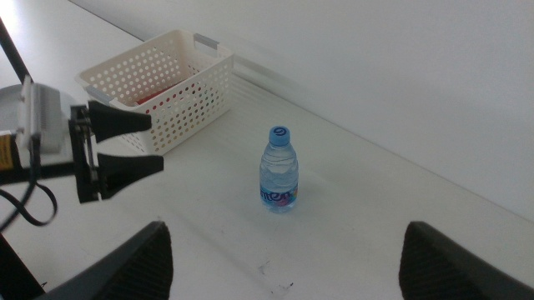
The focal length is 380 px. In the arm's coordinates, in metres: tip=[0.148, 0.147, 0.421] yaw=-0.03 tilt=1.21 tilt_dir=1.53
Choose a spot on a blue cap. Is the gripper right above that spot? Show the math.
Blue cap: at (279, 133)
Spot straight below the gripper: below the image
Offset right in the image: about 0.013 m
Offset up in the image: about 0.360 m
Image right, in the arm's axes = (cos(yaw), sin(yaw)) = (cos(-0.03), sin(-0.03)) = (1.000, -0.030)
Image up, in the arm's axes = (-sin(yaw), cos(yaw)) = (0.030, 1.000)
Move = offset right * image right + offset up * image up = 0.013 * (1.000, -0.030) + 0.360 * (0.030, 1.000) = (0.024, 0.360) m
Target = tip + move = (0.148, 0.147) + (0.024, 0.360) = (0.172, 0.507) m
Distance to move = sqrt(0.024^2 + 0.360^2) = 0.361 m
Lined up (within 0.02 m)? 0.361 >= 0.02, so no
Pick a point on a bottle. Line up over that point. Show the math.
Bottle: at (279, 166)
Spot straight below the gripper: below the image
Offset right in the image: about 0.014 m
Offset up in the image: about 0.340 m
Image right, in the arm's axes = (cos(yaw), sin(yaw)) = (cos(-0.03), sin(-0.03)) = (1.000, -0.030)
Image up, in the arm's axes = (-sin(yaw), cos(yaw)) = (0.030, 1.000)
Move = offset right * image right + offset up * image up = 0.014 * (1.000, -0.030) + 0.340 * (0.030, 1.000) = (0.024, 0.340) m
Target = tip + move = (0.148, 0.147) + (0.024, 0.340) = (0.172, 0.487) m
Distance to move = sqrt(0.024^2 + 0.340^2) = 0.341 m
Lined up before moving (within 0.02 m)? 0.341 >= 0.02, so no
